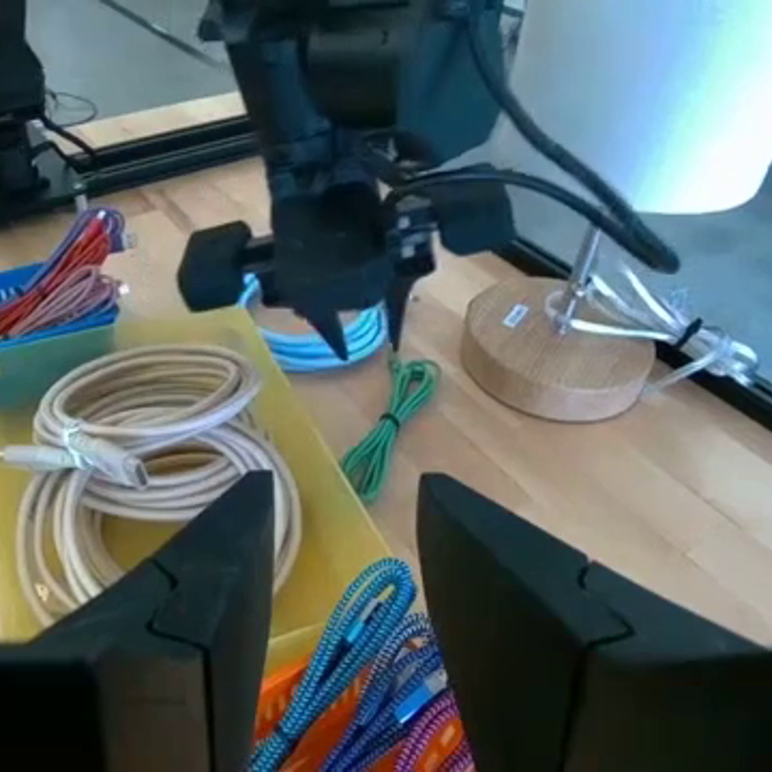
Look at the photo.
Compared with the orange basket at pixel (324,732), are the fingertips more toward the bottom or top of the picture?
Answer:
top
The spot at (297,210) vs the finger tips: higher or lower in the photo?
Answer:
higher
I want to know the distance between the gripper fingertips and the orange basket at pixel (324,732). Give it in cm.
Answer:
23.1 cm
